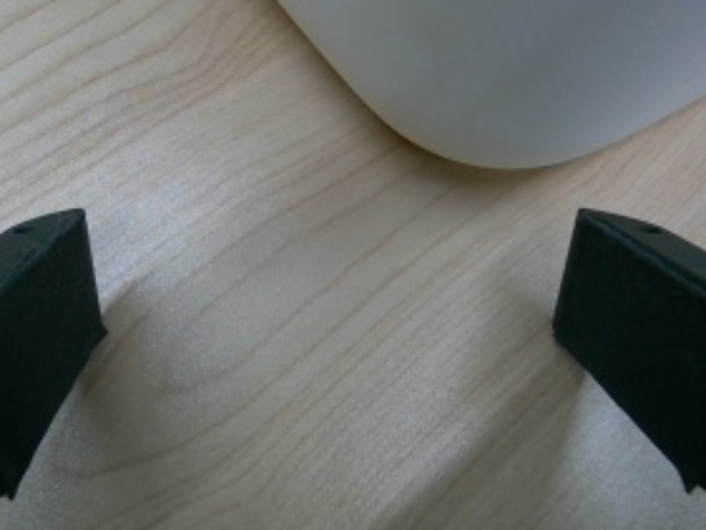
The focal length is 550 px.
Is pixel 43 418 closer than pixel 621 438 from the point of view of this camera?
Yes

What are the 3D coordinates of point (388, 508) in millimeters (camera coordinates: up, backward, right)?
(-53, -121, 7)

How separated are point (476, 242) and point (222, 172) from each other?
68mm

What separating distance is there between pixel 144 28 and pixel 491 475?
0.472ft

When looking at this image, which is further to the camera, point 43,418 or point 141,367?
point 141,367

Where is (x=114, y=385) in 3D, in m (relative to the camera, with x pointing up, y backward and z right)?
(-0.027, -0.118, -0.054)

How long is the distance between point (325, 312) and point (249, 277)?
2.0cm

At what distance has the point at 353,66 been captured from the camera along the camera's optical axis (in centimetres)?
13.7

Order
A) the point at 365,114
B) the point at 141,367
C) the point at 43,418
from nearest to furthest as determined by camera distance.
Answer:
the point at 43,418
the point at 141,367
the point at 365,114

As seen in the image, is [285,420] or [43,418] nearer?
[43,418]

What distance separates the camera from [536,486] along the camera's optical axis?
0.129m

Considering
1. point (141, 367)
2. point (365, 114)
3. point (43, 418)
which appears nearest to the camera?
point (43, 418)

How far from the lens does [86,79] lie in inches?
5.33

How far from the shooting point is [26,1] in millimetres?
138

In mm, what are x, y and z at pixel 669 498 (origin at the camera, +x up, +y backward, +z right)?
(-54, -134, 72)

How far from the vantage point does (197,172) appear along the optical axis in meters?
0.135

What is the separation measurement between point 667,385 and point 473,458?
55 mm

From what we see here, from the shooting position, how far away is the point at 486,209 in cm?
14.7

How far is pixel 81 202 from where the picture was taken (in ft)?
0.417

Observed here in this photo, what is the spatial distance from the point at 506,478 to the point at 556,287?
0.049m

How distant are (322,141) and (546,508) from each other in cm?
10.3

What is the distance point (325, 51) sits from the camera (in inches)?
5.55

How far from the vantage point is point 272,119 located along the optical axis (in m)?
0.143
